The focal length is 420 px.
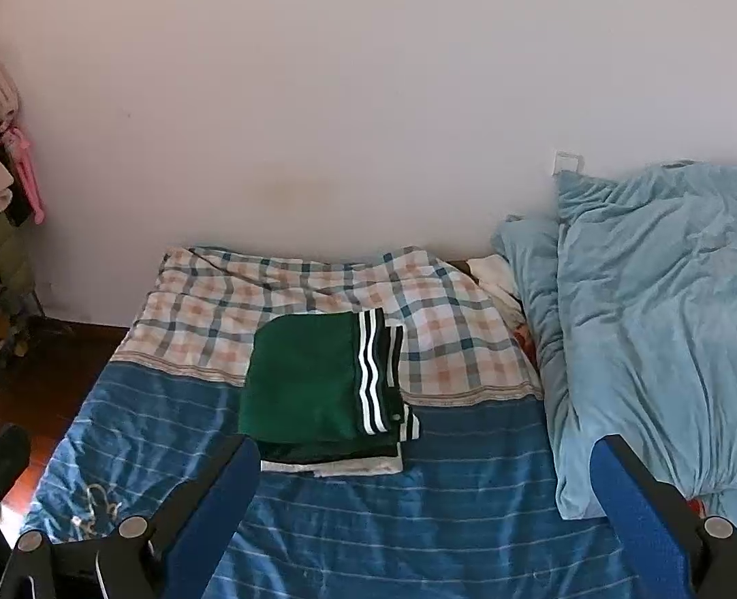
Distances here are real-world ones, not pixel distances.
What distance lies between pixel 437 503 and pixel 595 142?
3.410 feet

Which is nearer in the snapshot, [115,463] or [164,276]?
[115,463]

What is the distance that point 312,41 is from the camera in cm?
98.8

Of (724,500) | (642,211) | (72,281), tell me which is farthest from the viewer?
(72,281)

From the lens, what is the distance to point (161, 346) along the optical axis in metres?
1.069

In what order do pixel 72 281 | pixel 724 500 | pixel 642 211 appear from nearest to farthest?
pixel 724 500 < pixel 642 211 < pixel 72 281

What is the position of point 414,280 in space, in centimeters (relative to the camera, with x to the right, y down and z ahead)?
(12.7, -5.2, 121.3)

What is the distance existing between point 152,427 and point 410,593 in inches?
26.22

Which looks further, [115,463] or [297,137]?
[297,137]

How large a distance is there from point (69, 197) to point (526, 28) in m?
1.619

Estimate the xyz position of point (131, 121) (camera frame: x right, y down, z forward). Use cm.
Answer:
(-77.7, -56.2, 114.4)

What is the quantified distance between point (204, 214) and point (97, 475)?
867 mm

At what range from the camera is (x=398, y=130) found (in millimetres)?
1125

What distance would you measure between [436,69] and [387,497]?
1.018m

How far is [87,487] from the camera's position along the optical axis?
739 millimetres

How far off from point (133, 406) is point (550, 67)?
4.456 feet

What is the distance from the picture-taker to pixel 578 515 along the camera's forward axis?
692 millimetres

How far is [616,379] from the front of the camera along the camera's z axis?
31.46 inches

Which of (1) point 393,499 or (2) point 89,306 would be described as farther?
(2) point 89,306

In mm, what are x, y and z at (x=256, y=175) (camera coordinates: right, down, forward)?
(-344, -369, 1244)

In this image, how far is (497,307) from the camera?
1140 mm

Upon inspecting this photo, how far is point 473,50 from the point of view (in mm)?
961

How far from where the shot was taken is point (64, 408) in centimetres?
138.5
